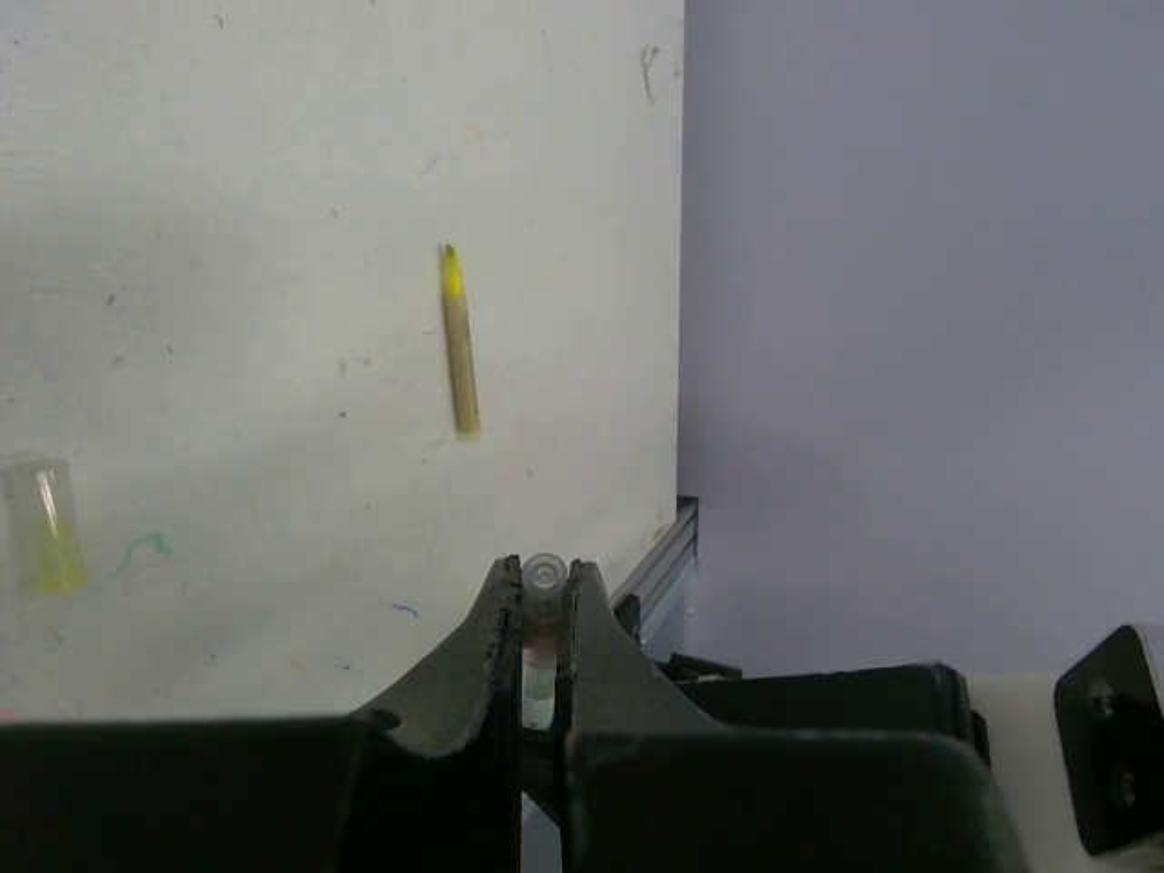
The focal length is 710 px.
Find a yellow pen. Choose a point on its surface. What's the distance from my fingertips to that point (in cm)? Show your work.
Where the fingertips would meet: pixel (554, 559), depth ≈ 14.8 cm
Yellow pen: pixel (466, 410), depth ≈ 38.9 cm
Forward = object depth − fingertip depth = 38.9 − 14.8 = 24.1 cm
Right of the fingertips ≈ -6.2 cm
Down from the fingertips ≈ -4.2 cm
Distance = √(forward² + right² + down²) = √(24.1² + (-6.2)² + (-4.2)²) = 25.2 cm
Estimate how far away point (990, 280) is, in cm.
64.2
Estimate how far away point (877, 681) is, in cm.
18.6
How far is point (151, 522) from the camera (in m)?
0.239
